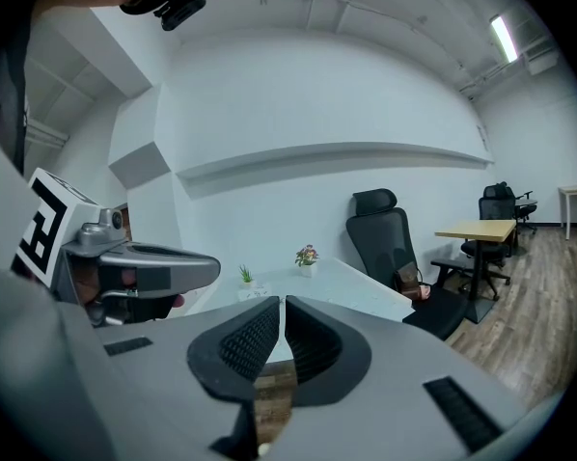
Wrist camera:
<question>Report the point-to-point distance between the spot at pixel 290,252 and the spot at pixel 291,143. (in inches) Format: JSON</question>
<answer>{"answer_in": 27.2}</answer>
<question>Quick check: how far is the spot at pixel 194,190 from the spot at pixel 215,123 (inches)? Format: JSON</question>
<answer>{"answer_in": 18.2}</answer>
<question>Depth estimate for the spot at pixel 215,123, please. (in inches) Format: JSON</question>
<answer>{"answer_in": 27.9}</answer>
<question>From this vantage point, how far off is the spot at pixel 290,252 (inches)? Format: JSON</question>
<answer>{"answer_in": 38.2}</answer>
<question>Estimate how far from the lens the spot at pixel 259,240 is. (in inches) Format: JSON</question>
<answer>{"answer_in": 37.1}</answer>
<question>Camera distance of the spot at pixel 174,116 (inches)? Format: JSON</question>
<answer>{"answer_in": 25.6}</answer>
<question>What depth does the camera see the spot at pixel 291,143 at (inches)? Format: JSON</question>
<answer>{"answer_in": 30.9}</answer>
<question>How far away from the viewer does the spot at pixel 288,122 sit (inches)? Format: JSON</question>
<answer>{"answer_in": 30.4}</answer>
